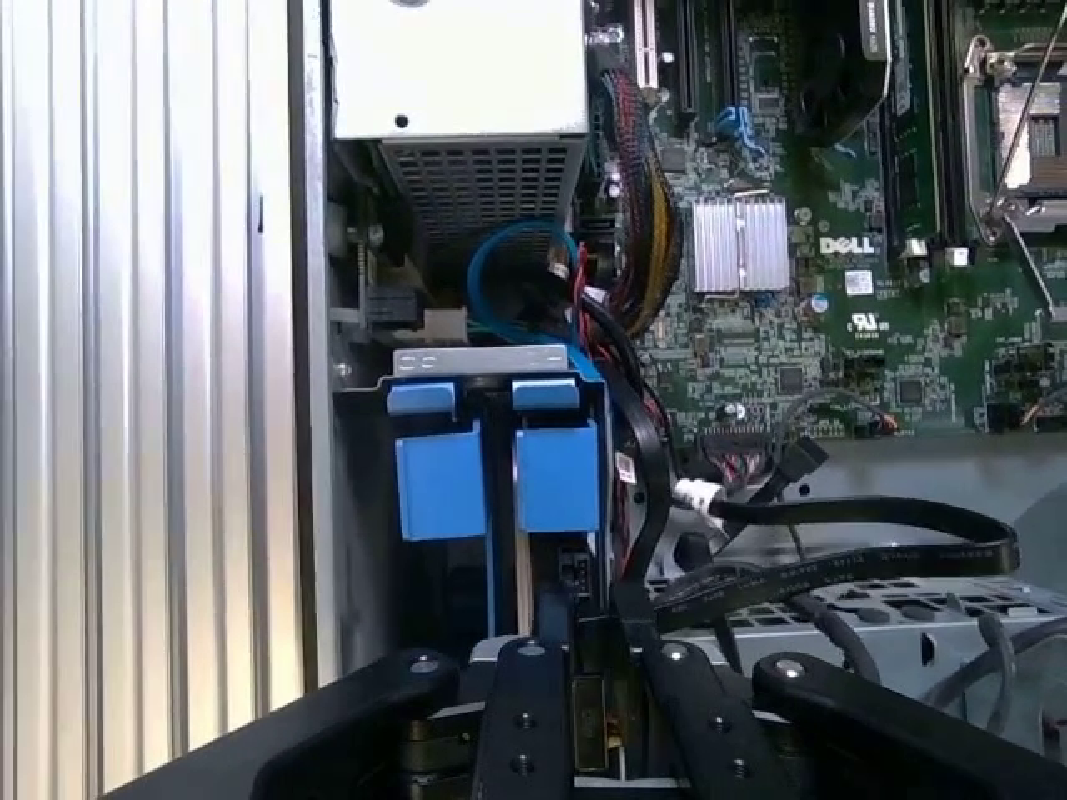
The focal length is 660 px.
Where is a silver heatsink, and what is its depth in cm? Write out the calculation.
Position in the image: (739, 254)
Opposite edges: (692, 245), (787, 245)
Span in pixels = 787 - 692 = 95 px
Physical span ≈ 4.3 cm
Distance from the camera = focal length · physical span / span in pixels = 660 · 4.3 / 95 = 29.9 cm
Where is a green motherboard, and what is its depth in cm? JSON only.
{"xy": [931, 342], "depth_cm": 31.1}
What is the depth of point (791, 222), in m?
0.309
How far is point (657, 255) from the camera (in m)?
0.235
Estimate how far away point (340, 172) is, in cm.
16.8
